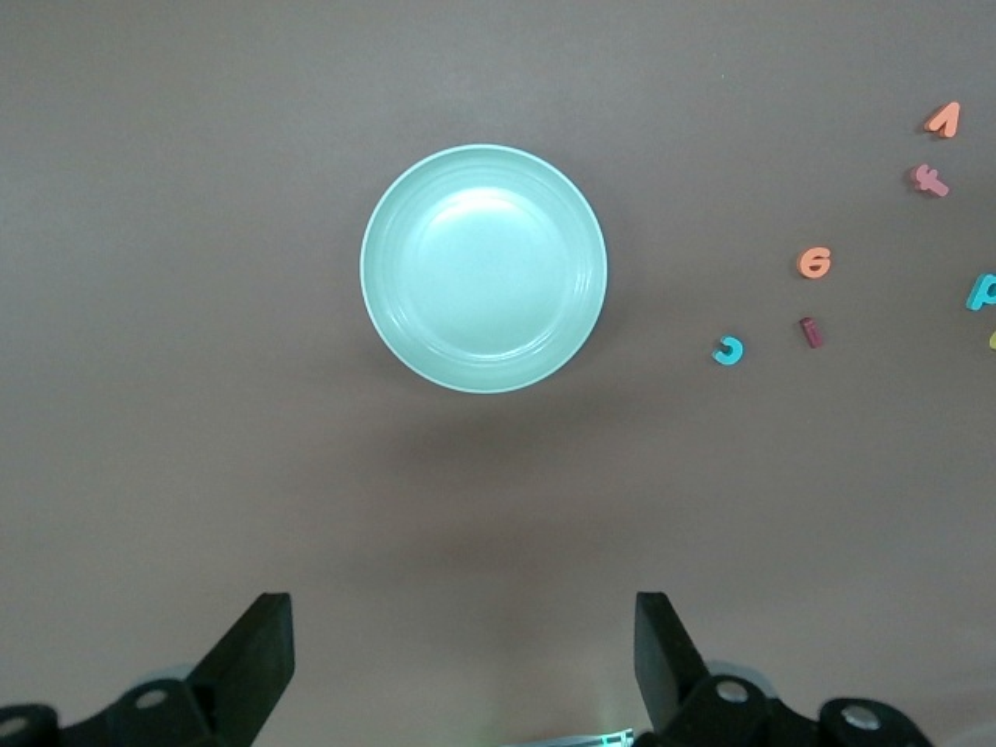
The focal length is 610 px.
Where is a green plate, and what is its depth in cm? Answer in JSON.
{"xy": [483, 257], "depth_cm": 49.9}
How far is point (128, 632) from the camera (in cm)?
60.3
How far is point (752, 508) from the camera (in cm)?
57.1
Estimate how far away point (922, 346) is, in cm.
52.8
